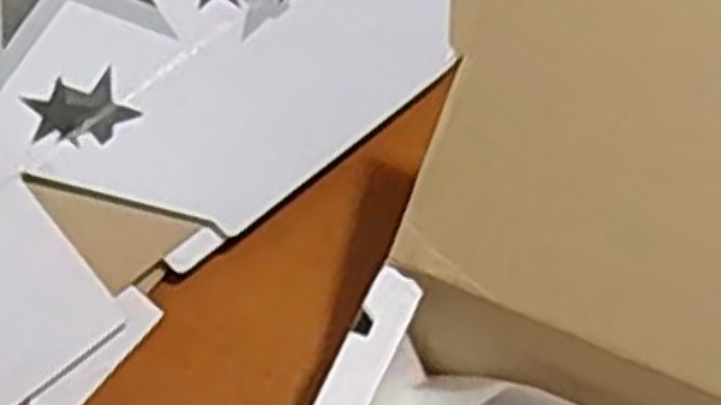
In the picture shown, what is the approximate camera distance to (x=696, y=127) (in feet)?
1.444

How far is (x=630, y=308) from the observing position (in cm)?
45.1

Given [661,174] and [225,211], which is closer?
[661,174]

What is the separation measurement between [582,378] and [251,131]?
199 millimetres

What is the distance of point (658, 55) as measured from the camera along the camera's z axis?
1.441ft

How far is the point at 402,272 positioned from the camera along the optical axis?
1.533ft

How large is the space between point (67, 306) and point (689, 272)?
281 millimetres

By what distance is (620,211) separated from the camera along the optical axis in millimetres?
450

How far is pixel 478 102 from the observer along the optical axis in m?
0.459

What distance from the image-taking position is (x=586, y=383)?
52.2 cm

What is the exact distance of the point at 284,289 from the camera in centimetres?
58.6

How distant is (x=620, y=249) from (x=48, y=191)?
26.1 centimetres

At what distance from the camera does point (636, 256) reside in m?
0.449

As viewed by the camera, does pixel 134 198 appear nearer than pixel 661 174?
No

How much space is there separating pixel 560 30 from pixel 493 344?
157mm

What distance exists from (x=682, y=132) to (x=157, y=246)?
25.3 centimetres

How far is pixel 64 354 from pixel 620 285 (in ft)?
0.851

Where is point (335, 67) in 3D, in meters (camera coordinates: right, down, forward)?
(-0.013, -0.067, 0.590)

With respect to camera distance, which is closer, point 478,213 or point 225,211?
point 478,213

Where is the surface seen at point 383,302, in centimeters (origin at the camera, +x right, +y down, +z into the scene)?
(0.9, 4.0, 46.1)

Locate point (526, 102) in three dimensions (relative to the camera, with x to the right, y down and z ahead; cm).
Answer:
(6.4, -3.8, 45.4)
